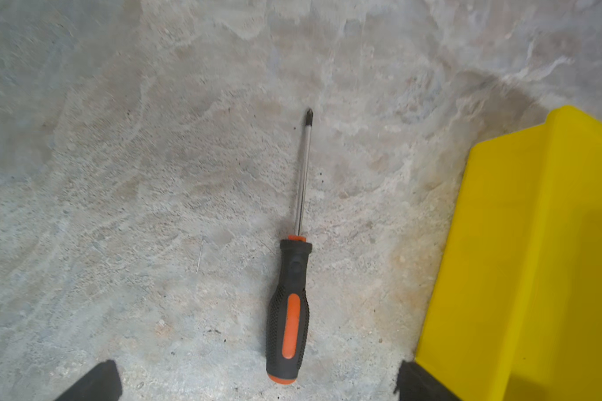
From the hand's current position, the screwdriver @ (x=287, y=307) is to the right.
Seen from the camera, the screwdriver lies at a depth of 8.4in.
From the end effector fingertips to the yellow bin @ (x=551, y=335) it is 14.4in.
